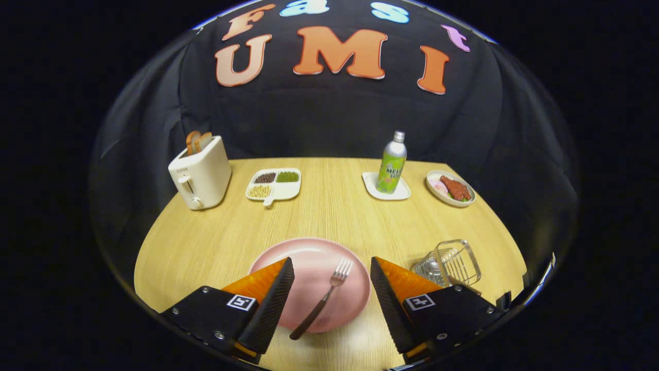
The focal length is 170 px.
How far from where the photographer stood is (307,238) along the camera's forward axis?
287mm

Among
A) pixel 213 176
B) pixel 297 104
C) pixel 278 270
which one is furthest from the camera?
pixel 297 104

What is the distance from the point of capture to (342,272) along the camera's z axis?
0.25m

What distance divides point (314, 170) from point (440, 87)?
0.67 metres

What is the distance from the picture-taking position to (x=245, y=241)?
1.000ft

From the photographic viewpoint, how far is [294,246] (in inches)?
11.13

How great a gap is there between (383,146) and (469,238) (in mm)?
535

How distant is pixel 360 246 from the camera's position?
31.3cm

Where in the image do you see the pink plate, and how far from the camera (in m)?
(309, 257), 0.275 m

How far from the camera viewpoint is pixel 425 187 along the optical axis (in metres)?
0.48

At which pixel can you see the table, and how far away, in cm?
(329,206), 40.5 cm

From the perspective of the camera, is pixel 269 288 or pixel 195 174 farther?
pixel 195 174

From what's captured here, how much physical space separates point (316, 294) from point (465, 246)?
0.827ft

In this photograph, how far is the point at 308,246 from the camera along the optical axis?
288 mm

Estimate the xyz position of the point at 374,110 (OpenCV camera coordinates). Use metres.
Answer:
(0.157, -0.363, 0.564)

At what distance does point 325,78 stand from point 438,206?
61.4cm

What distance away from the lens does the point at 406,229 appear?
34.5 centimetres

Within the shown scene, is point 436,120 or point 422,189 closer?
point 422,189

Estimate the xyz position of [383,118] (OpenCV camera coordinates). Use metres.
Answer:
(0.198, -0.336, 0.588)
